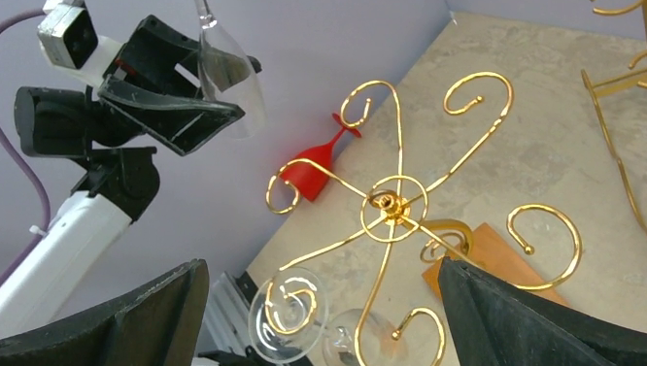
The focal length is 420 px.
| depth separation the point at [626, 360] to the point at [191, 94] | 40 cm. |
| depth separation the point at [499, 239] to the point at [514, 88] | 13 cm. |
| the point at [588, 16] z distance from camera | 65 cm. |
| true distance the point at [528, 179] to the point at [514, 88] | 18 cm. |
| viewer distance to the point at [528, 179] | 61 cm. |
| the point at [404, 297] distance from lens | 63 cm. |
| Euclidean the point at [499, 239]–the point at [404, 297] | 16 cm. |
